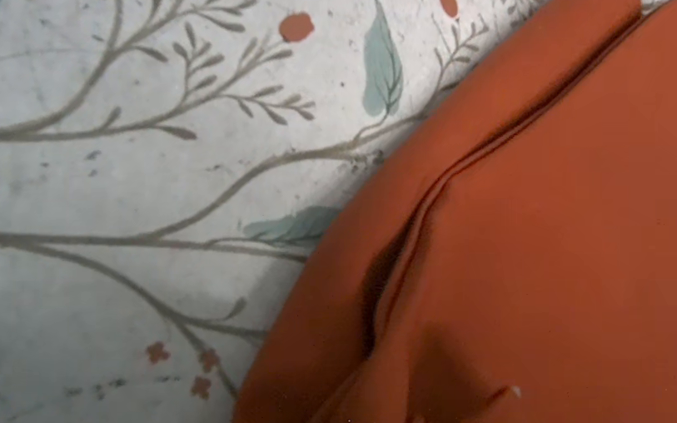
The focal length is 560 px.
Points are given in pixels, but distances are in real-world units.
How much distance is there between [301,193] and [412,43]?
5.1 centimetres

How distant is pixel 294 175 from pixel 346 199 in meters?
0.014

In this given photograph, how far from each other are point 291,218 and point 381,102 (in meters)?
0.038

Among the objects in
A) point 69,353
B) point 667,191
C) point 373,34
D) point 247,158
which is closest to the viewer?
point 69,353

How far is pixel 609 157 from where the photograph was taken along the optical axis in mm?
157

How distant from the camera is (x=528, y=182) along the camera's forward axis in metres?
0.143

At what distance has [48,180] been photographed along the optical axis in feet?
0.350

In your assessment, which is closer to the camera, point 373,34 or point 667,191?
point 373,34

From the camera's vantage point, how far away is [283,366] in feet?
0.364

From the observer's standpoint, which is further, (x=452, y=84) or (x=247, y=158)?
(x=452, y=84)

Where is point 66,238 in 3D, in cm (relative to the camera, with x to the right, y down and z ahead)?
(-4.8, 0.5, 10.6)

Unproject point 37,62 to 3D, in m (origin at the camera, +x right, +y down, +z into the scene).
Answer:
(-0.055, -0.026, 0.110)

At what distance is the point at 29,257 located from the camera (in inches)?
4.06

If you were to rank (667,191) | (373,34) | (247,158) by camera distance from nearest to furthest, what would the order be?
(247,158) → (373,34) → (667,191)

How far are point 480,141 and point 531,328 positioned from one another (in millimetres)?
46

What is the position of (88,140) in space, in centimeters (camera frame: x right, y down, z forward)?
(-4.6, -1.2, 11.1)

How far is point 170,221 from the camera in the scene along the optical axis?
11.4 centimetres

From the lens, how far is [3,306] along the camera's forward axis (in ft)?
0.328

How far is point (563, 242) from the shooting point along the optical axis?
143 millimetres

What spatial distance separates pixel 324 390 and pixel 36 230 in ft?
0.193

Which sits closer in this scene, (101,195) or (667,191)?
(101,195)

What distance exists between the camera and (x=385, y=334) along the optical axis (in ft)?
0.362

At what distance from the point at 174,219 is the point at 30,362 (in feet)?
0.109
